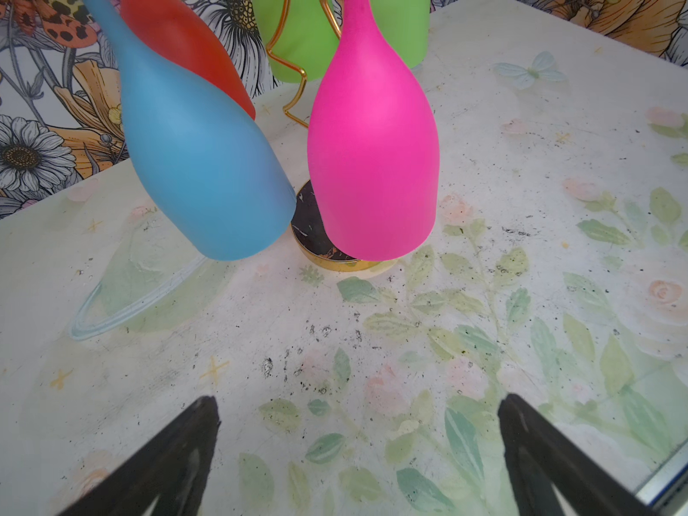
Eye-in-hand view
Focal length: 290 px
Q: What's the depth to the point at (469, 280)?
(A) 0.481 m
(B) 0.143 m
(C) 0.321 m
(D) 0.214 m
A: C
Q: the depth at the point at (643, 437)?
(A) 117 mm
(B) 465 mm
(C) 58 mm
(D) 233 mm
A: D
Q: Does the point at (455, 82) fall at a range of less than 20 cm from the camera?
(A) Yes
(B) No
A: B
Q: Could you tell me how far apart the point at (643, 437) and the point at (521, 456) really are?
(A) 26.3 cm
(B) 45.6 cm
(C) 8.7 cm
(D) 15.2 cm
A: A
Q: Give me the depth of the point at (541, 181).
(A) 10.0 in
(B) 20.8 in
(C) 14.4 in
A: C
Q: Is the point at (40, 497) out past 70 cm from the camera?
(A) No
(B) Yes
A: A
